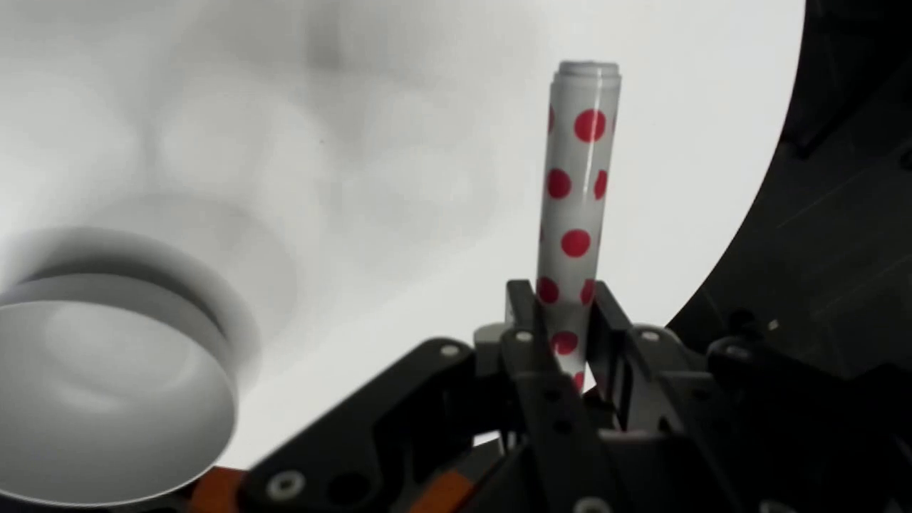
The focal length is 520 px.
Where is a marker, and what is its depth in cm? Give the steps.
Pixel: (576, 186)
Opposite edges: (541, 223), (602, 228)
Size in the image = √((602 − 541)² + (228 − 223)²) = 61 px
Physical size ≈ 1.6 cm
Depth = focal length × physical size / size in the image = 520 × 1.6 / 61 = 13.6 cm
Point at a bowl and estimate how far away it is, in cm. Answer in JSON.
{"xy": [93, 406], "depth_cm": 37.4}
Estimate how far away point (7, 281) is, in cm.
32.5
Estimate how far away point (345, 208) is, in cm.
35.1
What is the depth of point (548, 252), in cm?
14.3
